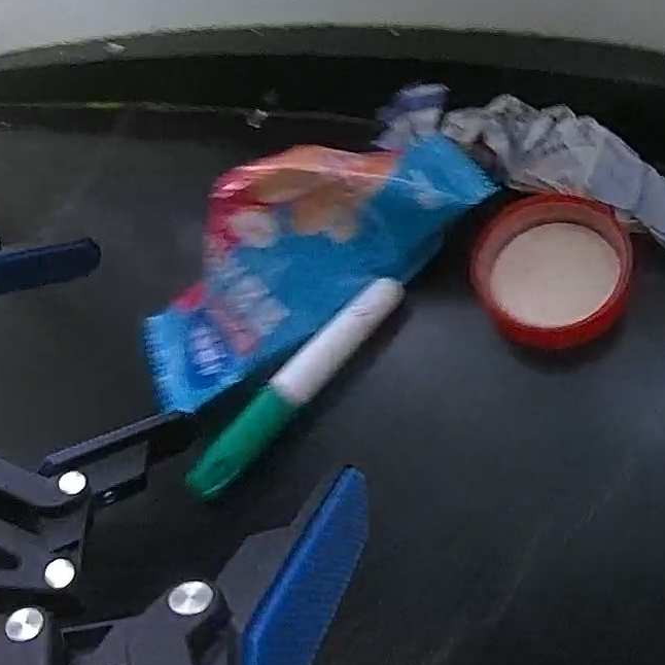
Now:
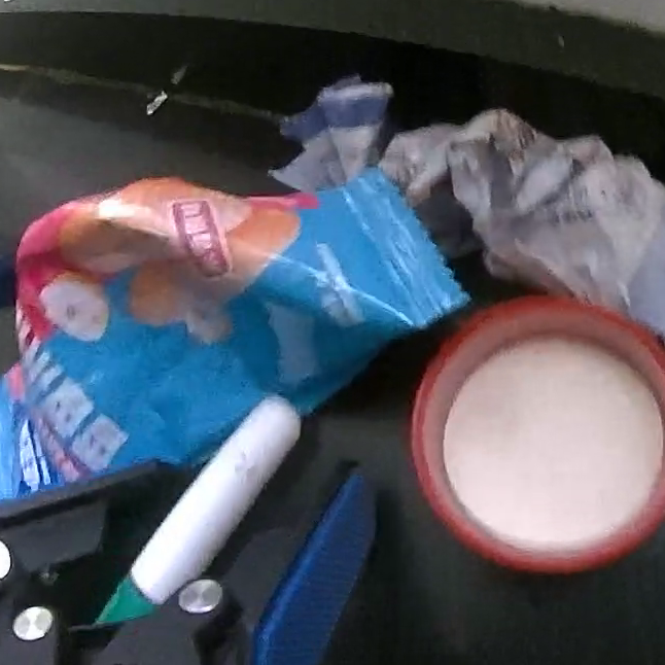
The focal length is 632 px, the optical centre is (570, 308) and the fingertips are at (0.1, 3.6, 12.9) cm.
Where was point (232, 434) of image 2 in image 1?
[354, 300]
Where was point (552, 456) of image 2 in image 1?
[554, 281]
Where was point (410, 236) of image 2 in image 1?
[464, 166]
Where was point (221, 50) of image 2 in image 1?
[313, 78]
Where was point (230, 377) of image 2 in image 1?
[353, 264]
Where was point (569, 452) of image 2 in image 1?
[564, 278]
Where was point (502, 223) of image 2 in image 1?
[516, 159]
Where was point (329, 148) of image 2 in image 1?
[408, 124]
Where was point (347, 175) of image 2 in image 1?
[422, 137]
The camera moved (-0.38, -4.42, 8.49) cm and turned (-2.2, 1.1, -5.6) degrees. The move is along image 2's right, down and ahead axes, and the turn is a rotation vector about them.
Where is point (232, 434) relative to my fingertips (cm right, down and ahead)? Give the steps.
Same point in image 1: (354, 300)
Lens distortion: too large to triangulate
Depth by eye ≈ 11.7 cm
Right of the camera ≈ -7.1 cm
Down from the camera ≈ 2.6 cm
Offset = (right, down, depth) - fingertips = (-7.1, 2.6, 11.7) - (0.1, 3.6, 12.9) = (-7.2, -1.0, -1.2) cm
If I closed now, would that point be between the fingertips? no
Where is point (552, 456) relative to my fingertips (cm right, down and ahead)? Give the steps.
Same point in image 1: (554, 281)
Lens distortion: small
Corrected for the turn = (554, 281) rotated by (2.2, -1.1, 5.6) degrees = (546, 255)
Parallax in y = 255 - 456 = -201 px
Pixels from centre = 255 - 308 = -53 px
Depth = (focal length · move down - pixels from centre · move ahead) / parallax = (632 · (-4.42) - (-53) · 8.49) / (-201) = (-2793.44 - (-449.97)) / (-201) = -2343.47 / (-201) = 11.7 cm
Right of the camera = (x - centre x) · depth / focal length = (552 - 570) · 11.7 / 632 = -0.3 cm
Down from the camera = (y - centre y) · depth / focal length = (456 - 308) · 11.7 / 632 = 2.7 cm
Offset = (right, down, depth) - fingertips = (-0.3, 2.7, 11.7) - (0.1, 3.6, 12.9) = (-0.4, -0.9, -1.2) cm
If I closed now, would that point be between the fingertips? maybe
